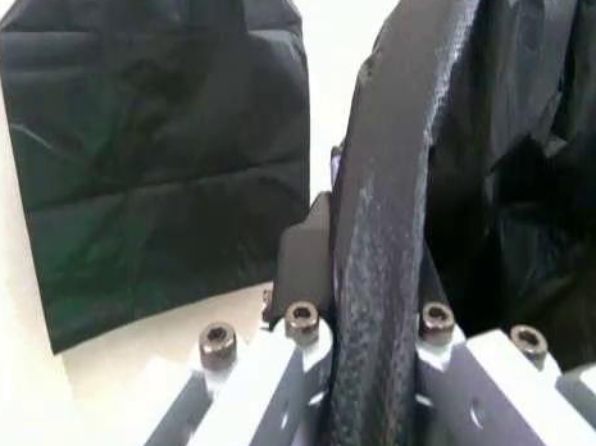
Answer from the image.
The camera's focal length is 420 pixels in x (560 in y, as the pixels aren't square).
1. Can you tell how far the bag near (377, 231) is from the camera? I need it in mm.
approximately 94 mm
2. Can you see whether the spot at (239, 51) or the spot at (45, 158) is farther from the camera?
the spot at (239, 51)
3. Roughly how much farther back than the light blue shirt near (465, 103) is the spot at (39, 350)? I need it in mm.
not in this picture
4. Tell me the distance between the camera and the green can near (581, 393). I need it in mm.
no green can in view
